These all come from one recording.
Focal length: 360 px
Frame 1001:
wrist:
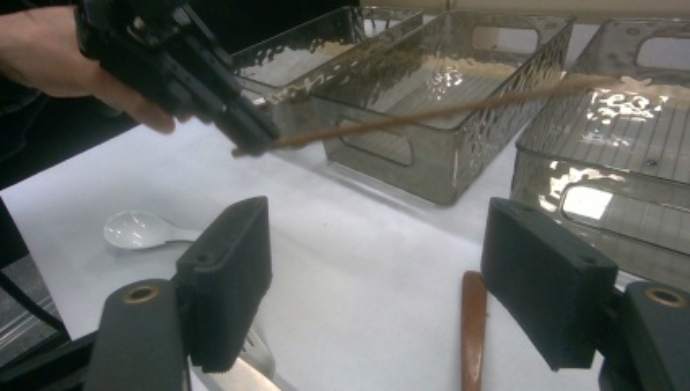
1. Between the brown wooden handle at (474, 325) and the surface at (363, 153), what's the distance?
roughly 6.9 inches
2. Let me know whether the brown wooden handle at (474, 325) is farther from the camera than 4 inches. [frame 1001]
yes
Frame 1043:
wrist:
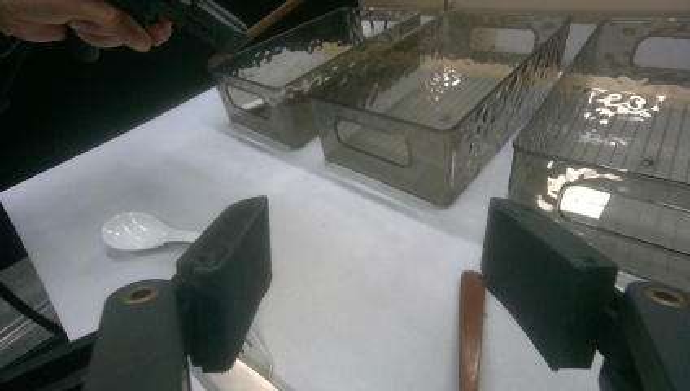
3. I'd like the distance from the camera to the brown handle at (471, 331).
roughly 8.2 inches
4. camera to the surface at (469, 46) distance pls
roughly 18.2 inches
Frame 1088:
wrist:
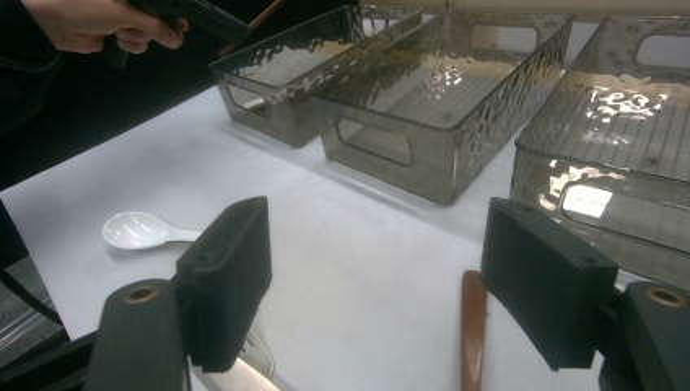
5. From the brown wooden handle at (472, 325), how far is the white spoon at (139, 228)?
roughly 11.6 inches
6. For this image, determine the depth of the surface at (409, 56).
roughly 17.0 inches
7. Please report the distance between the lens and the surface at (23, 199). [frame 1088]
roughly 16.7 inches
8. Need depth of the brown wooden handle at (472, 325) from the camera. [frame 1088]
roughly 8.3 inches
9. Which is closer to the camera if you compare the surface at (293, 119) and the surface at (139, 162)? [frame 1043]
the surface at (293, 119)
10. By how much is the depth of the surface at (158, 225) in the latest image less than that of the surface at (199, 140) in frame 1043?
5.4 inches
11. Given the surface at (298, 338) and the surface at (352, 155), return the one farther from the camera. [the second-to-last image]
the surface at (352, 155)
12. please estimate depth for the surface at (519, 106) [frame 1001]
roughly 13.2 inches
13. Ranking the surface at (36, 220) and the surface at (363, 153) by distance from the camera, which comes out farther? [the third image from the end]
the surface at (36, 220)
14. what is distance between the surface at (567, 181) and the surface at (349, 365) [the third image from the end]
roughly 6.8 inches
